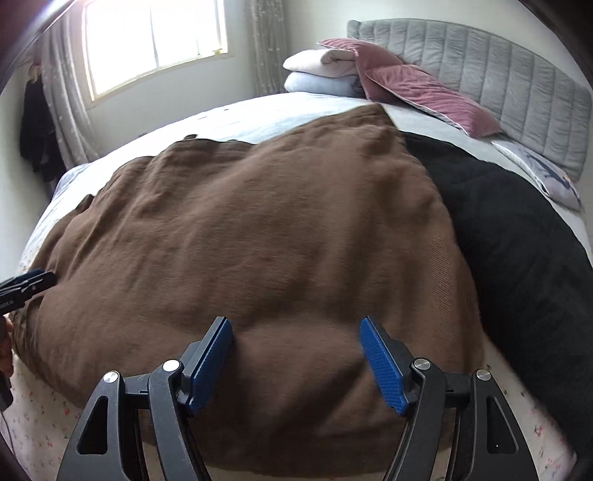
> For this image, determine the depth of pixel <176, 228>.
about 0.149 m
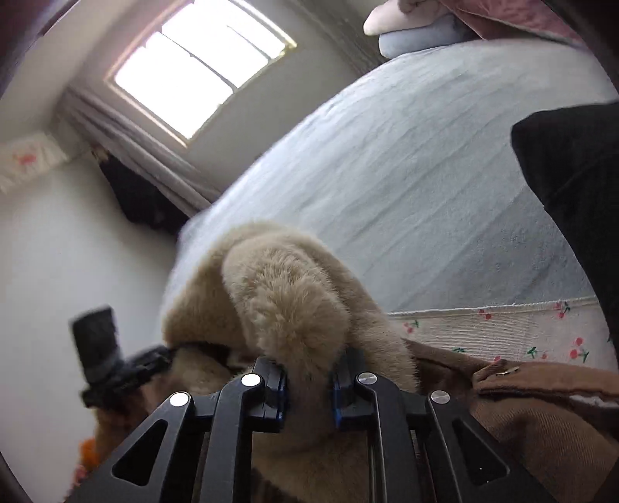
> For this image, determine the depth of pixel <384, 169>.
about 0.249 m
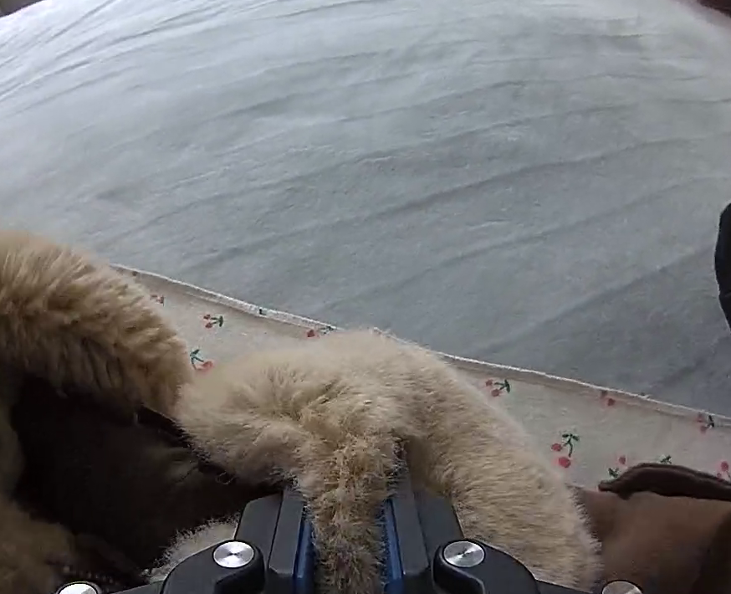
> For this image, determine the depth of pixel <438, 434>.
about 0.119 m
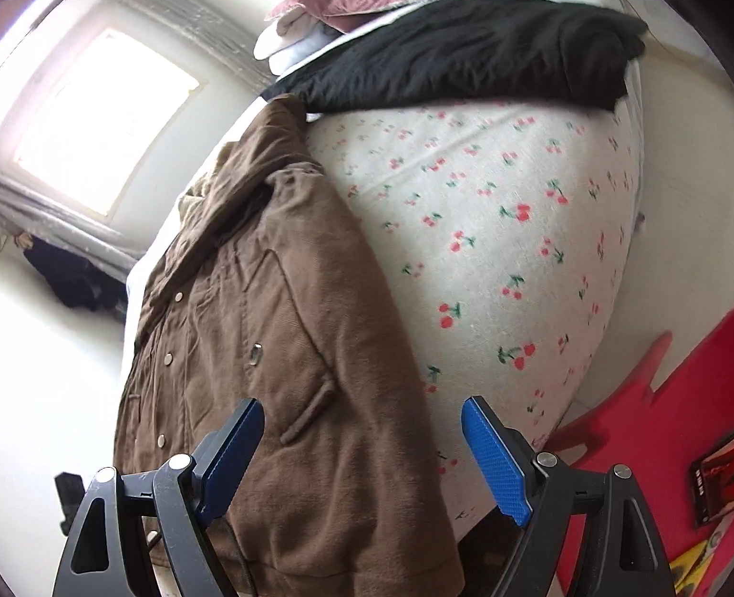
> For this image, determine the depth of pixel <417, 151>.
about 0.217 m
